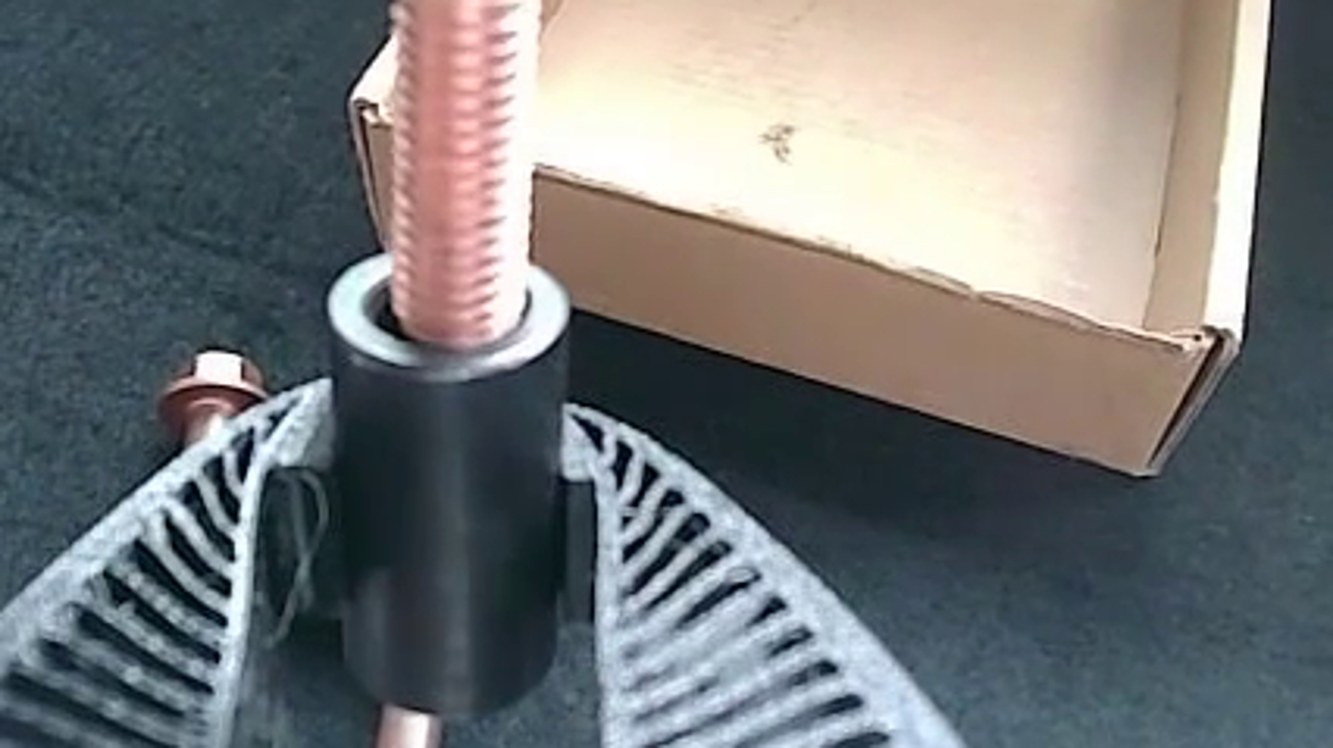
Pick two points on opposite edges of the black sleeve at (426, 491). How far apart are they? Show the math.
Physical span ≈ 2.0 cm
Edge pixels: (330, 487), (565, 498)
Span in the image = √((565 - 330)² + (498 - 487)²) = 235 px
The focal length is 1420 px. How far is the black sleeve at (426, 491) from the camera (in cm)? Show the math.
Distance = focal length · physical span / span in the image = 1420 · 2.0 / 235 = 12.1 cm
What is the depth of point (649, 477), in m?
0.118
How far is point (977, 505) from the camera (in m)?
0.265
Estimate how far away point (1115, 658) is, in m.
0.243
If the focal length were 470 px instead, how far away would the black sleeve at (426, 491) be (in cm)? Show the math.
Distance = focal length · physical span / span in the image = 470 · 2.0 / 235 = 4.0 cm
